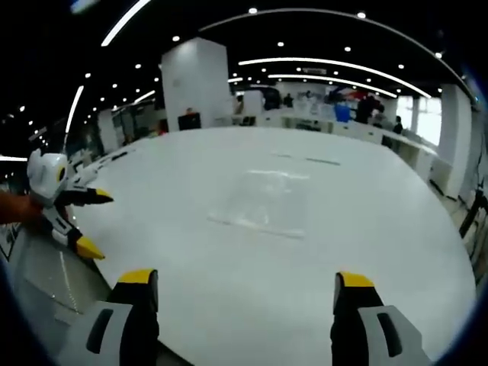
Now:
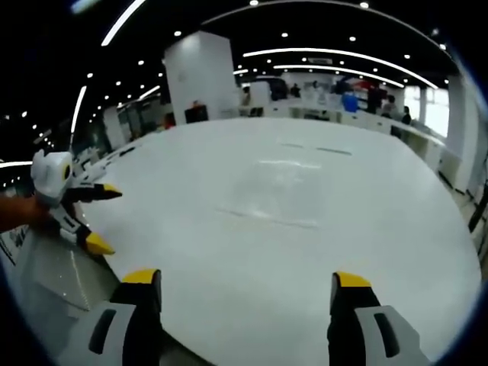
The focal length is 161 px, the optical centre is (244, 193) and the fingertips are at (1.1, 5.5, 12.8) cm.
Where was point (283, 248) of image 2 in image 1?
[272, 257]
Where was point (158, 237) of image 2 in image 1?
[148, 243]
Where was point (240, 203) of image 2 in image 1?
[230, 212]
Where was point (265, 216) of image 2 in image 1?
[255, 226]
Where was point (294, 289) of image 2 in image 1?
[285, 296]
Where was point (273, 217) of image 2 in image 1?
[262, 226]
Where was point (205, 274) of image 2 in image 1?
[195, 280]
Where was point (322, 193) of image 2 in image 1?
[310, 203]
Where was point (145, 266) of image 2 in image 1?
[140, 267]
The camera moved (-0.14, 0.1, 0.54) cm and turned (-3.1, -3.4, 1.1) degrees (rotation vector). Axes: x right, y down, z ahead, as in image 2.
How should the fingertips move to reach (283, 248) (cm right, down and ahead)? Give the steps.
Match in image 1: (272, 257)
Lens distortion: small
With the camera's turn undone = (272, 257) rotated by (3.1, 3.4, -1.1) degrees = (282, 247)
Shift in x = 282 - 283 = -1 px, too small to triangulate
Depth by eye ≈ 19.8 cm
Right of the camera ≈ 5.0 cm
Down from the camera ≈ 7.3 cm
From the fingertips = (right, down, depth) - fingertips = (5.0, 7.3, 19.8) - (1.1, 5.5, 12.8) = (3.9, 1.8, 7.0) cm
Would the fingertips close on that exact spot? no
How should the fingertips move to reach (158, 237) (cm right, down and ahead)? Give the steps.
Match in image 1: (148, 243)
Lens distortion: too large to triangulate
Depth by eye ≈ 22.9 cm
Right of the camera ≈ -14.1 cm
Down from the camera ≈ 7.3 cm
From the fingertips = (right, down, depth) - fingertips = (-14.1, 7.3, 22.9) - (1.1, 5.5, 12.8) = (-15.2, 1.8, 10.1) cm
Would the fingertips close on that exact spot? no
